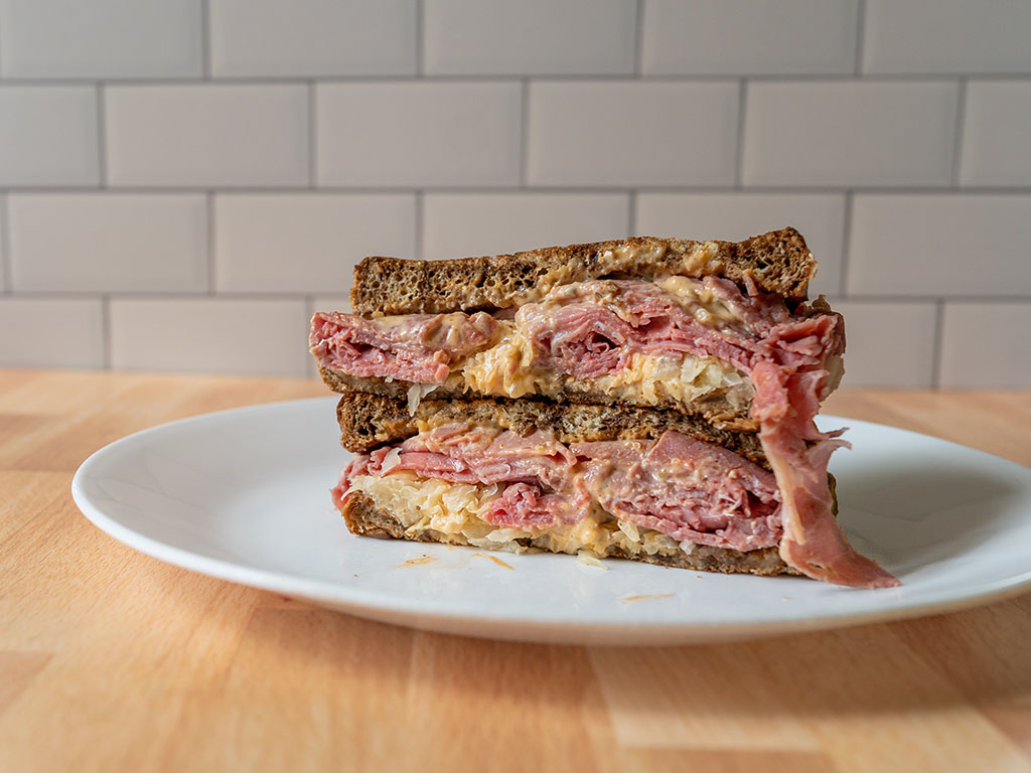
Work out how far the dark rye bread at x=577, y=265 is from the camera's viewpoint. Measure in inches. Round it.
That's 14 in.
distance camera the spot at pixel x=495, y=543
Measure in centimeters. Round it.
The camera is 37 cm from the spot at pixel x=495, y=543.
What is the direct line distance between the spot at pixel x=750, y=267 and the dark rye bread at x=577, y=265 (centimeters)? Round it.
The distance is about 4 cm.
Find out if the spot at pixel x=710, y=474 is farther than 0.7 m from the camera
No.
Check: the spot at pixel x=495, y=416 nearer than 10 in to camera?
No.
